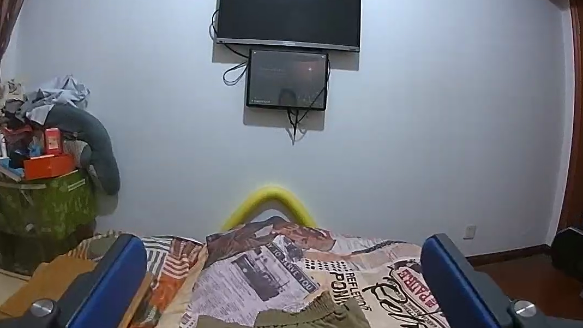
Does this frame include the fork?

Nope.

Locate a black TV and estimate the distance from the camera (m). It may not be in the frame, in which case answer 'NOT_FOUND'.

(289, 6), 1.59 m

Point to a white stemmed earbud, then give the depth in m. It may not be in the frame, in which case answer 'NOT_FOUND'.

NOT_FOUND

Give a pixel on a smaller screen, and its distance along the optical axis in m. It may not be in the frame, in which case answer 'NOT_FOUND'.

(288, 80), 1.63 m

